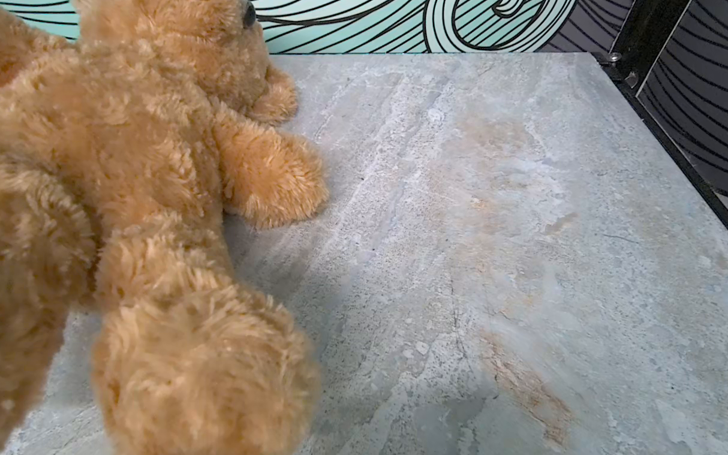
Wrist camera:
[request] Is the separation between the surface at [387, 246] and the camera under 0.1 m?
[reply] no
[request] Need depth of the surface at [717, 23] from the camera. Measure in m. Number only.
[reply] 0.361
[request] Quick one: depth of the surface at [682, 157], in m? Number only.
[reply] 0.314
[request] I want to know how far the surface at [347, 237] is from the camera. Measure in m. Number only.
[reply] 0.242
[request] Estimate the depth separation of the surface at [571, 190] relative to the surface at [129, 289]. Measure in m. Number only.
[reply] 0.149
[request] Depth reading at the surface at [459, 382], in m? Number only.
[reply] 0.184
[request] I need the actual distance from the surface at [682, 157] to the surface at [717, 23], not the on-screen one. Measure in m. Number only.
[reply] 0.132
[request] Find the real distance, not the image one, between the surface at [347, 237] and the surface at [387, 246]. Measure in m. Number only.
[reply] 0.024
